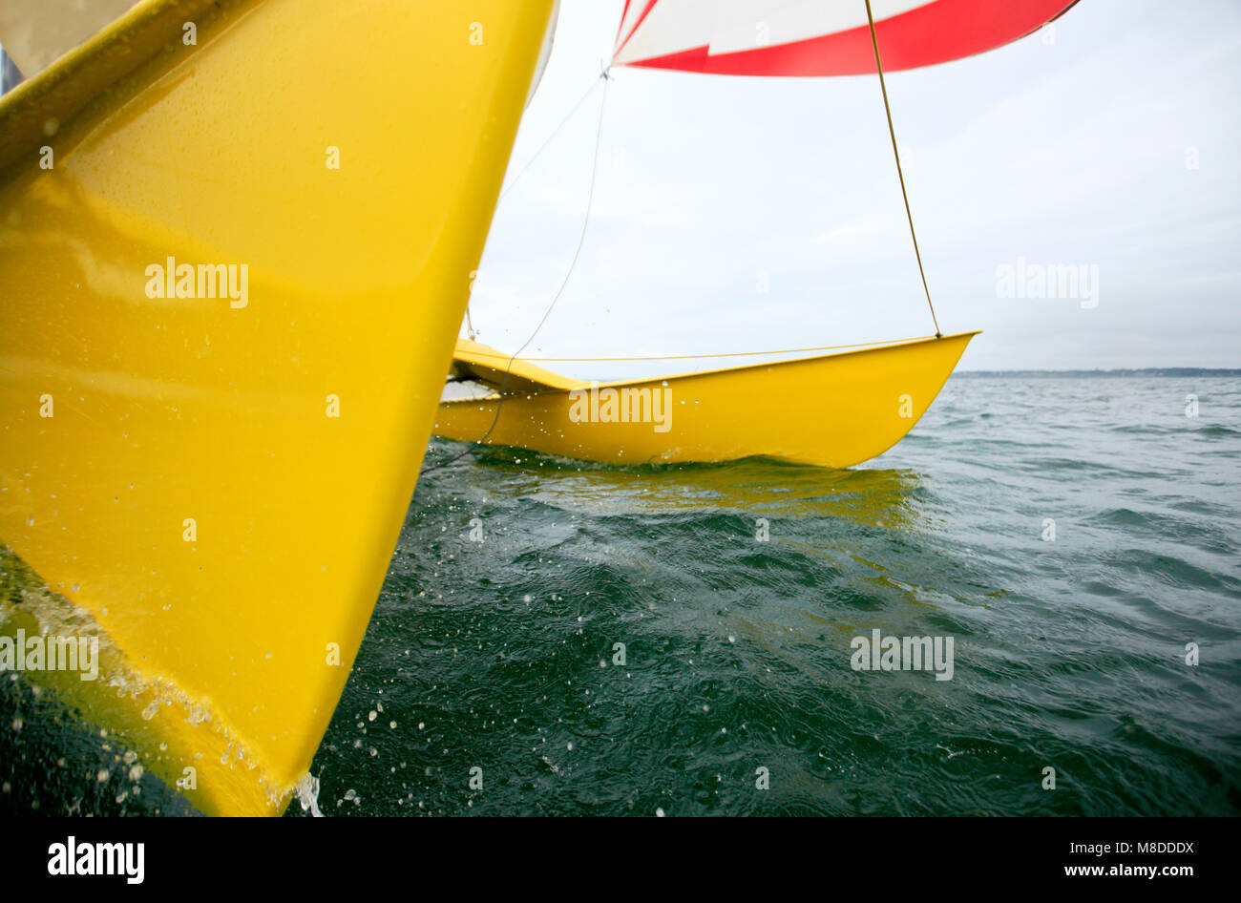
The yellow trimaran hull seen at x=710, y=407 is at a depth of 3.32 m.
